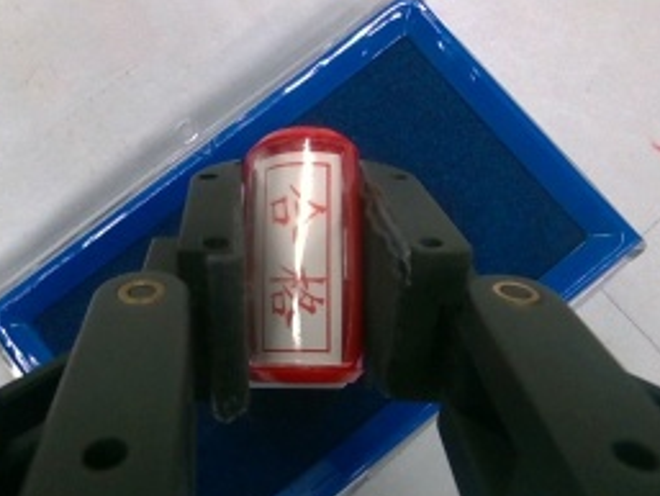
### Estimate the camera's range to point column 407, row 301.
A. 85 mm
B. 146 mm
A.

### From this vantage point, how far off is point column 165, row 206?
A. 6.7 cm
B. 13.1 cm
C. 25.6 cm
B.

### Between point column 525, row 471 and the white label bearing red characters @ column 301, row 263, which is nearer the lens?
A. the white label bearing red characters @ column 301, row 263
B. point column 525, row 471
B.

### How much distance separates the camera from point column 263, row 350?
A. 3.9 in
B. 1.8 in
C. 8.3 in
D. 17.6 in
A.

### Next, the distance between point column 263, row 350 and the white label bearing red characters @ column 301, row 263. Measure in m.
0.017 m

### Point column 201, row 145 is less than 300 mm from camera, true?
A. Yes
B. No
A.

